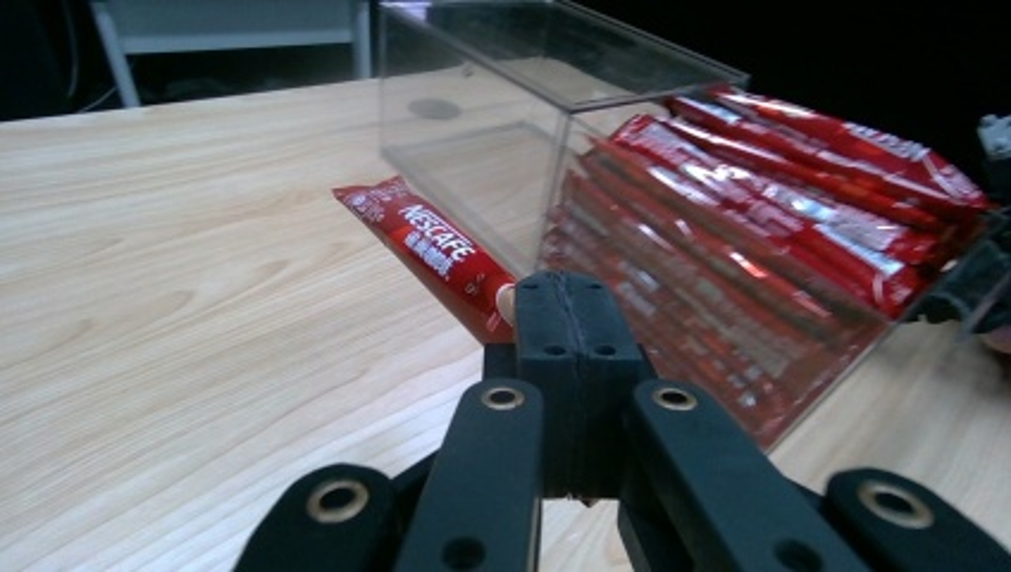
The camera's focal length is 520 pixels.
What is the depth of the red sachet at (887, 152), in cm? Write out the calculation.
True span ≈ 13.3 cm
Edges: (723, 88), (978, 188)
Apparent span = √((978 - 723)² + (188 - 88)²) = 274 px
Depth = focal length · true span / apparent span = 520 · 13.3 / 274 = 25.2 cm
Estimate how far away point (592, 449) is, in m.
0.082
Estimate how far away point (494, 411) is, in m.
0.069
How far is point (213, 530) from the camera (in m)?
0.180
